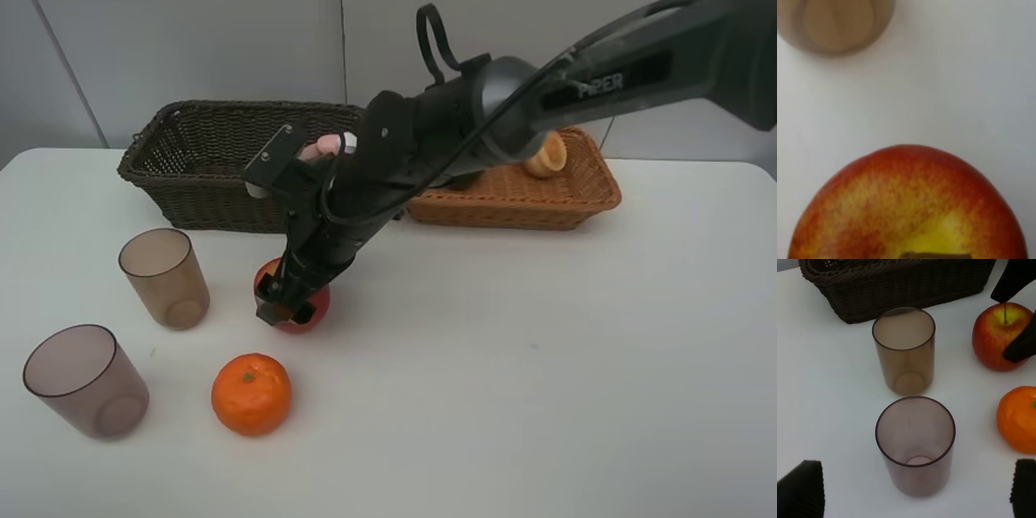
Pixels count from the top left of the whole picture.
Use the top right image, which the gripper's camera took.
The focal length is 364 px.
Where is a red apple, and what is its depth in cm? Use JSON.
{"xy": [907, 225], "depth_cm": 10.4}
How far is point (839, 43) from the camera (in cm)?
17.1
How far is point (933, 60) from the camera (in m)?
0.185
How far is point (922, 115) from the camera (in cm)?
17.8
